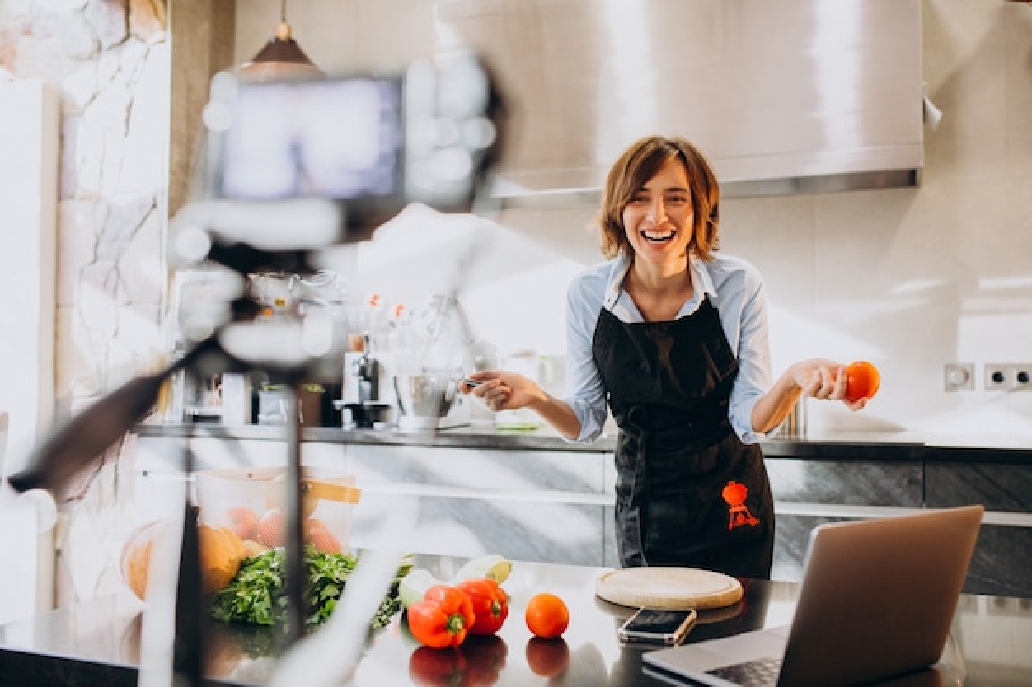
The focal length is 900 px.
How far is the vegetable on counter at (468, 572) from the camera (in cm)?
122.0
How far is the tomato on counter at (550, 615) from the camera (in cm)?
107.2
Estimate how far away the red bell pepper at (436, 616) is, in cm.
102.6
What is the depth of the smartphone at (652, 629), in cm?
107.3
